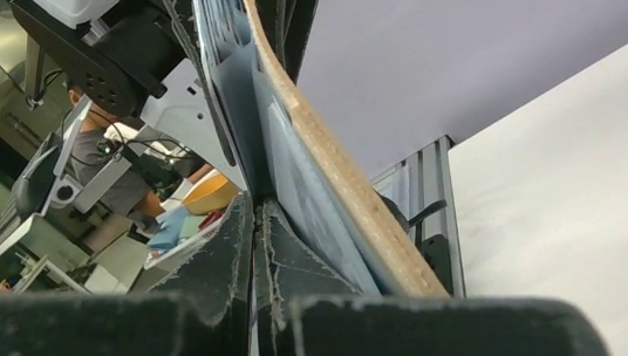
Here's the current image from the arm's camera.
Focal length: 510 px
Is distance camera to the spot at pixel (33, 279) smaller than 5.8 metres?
yes
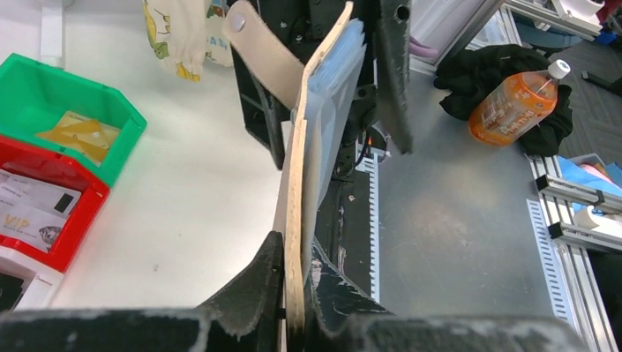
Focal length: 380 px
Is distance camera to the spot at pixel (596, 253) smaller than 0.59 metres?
no
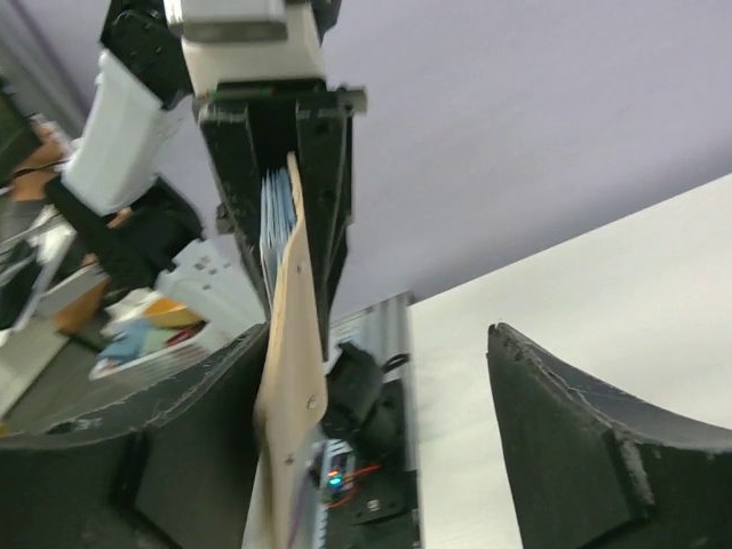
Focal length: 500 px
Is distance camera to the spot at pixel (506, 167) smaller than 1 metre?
yes
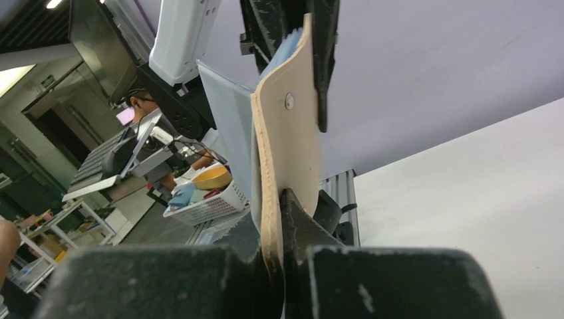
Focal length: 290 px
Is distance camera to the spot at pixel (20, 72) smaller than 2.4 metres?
no
